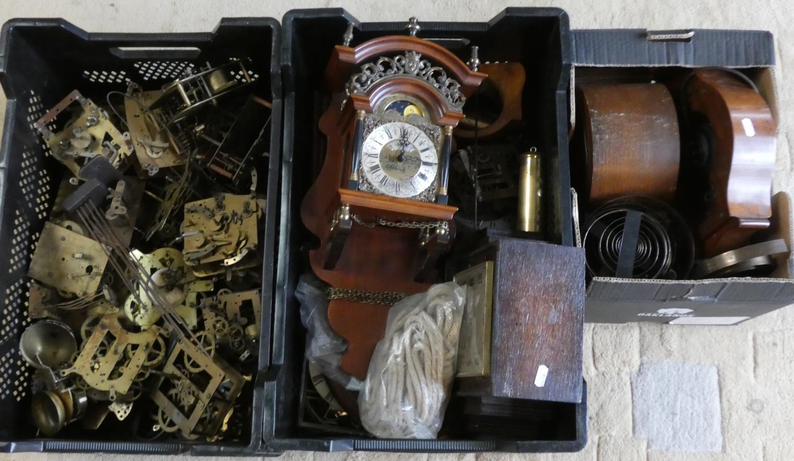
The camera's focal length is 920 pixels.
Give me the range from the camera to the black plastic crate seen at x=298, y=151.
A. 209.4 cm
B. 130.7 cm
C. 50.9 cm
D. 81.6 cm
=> B. 130.7 cm
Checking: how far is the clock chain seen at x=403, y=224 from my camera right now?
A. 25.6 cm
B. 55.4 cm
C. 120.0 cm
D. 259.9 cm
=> C. 120.0 cm
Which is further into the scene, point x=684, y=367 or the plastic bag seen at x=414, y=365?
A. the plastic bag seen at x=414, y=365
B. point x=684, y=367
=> B. point x=684, y=367
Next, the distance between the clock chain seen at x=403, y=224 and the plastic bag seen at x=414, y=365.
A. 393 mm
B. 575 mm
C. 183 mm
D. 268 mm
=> C. 183 mm
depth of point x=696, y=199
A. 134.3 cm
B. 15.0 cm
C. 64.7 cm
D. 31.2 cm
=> A. 134.3 cm
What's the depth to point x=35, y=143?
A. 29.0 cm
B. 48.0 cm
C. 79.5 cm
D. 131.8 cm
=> D. 131.8 cm
